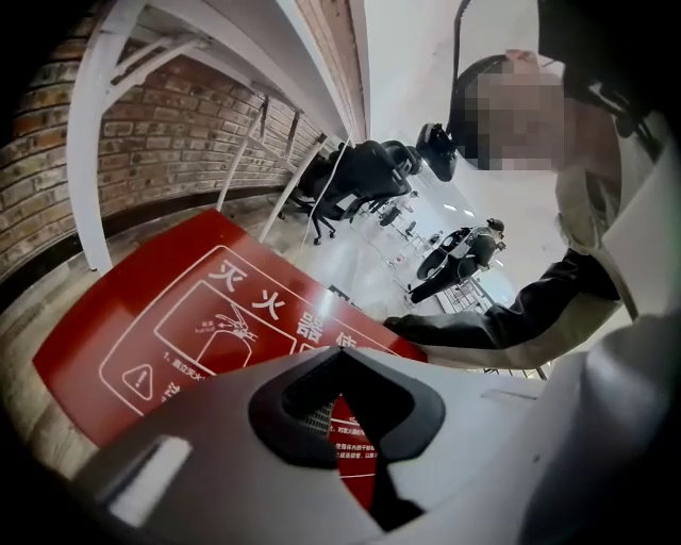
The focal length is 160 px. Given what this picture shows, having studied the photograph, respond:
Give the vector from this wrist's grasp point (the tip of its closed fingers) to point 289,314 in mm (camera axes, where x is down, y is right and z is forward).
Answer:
(-17, -48, 14)

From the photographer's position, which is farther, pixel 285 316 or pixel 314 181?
pixel 314 181

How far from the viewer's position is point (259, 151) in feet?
3.001

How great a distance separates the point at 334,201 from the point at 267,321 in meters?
1.225

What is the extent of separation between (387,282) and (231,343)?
6.789ft

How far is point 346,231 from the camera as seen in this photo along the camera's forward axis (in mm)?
2257

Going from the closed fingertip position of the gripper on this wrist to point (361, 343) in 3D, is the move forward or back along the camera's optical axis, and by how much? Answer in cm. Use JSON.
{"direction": "forward", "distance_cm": 4.3}

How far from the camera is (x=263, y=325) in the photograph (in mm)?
104

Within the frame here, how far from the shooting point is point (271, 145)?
3.186ft

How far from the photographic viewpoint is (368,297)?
1.424 meters

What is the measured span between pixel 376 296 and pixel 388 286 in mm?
479

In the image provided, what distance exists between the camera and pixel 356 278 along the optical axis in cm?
151.2

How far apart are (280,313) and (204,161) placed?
3.324ft

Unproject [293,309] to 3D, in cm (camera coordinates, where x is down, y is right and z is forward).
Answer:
(3.3, -3.8, 12.9)

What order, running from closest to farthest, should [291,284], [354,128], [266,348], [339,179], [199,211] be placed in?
1. [266,348]
2. [291,284]
3. [199,211]
4. [339,179]
5. [354,128]

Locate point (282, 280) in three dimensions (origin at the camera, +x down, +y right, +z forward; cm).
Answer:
(0.9, -5.1, 14.0)

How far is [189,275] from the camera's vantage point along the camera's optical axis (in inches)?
3.41

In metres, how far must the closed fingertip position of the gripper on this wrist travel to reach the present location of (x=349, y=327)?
0.048

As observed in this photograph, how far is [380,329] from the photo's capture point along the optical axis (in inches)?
7.48

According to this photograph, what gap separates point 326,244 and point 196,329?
1513mm

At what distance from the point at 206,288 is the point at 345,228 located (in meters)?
2.321

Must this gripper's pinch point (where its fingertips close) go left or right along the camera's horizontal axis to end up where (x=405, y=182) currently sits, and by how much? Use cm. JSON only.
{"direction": "right", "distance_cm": 45.4}

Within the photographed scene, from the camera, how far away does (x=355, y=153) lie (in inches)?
35.34

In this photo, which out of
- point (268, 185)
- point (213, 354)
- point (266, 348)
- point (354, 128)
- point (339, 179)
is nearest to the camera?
point (213, 354)

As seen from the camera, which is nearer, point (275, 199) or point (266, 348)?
point (266, 348)

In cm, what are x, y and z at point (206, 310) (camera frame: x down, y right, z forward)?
(2.6, -8.4, 8.4)

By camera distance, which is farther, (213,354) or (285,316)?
(285,316)
